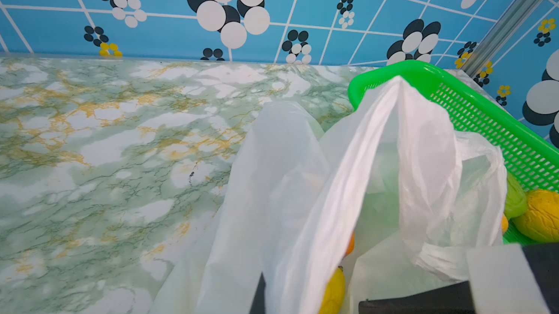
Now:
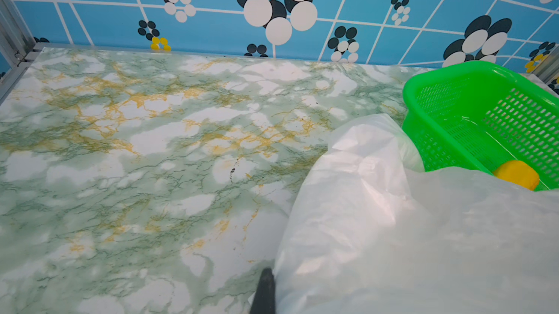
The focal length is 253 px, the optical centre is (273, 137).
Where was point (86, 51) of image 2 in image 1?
[25, 59]
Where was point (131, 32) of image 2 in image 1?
[76, 39]
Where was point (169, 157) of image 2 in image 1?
[125, 166]
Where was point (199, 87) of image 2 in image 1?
[154, 94]
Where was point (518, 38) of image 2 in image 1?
[447, 39]
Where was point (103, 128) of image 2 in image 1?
[48, 141]
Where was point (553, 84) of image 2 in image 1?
[477, 78]
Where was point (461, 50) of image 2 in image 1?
[401, 50]
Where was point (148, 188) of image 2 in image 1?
[103, 199]
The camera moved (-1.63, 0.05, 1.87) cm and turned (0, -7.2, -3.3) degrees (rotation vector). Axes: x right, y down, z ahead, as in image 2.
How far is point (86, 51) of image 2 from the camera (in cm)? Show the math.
In image 1: (25, 59)
Lens distortion: small
With the camera's turn undone = (25, 59) rotated by (0, 7.2, 3.3) degrees = (85, 55)
Parallax in y = 55 - 51 = 4 px, too small to triangulate
Estimated depth ≈ 44.8 cm
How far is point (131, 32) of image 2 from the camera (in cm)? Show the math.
In image 1: (76, 39)
Lens distortion: small, but non-square pixels can throw off triangulation
Estimated depth ≈ 48.0 cm
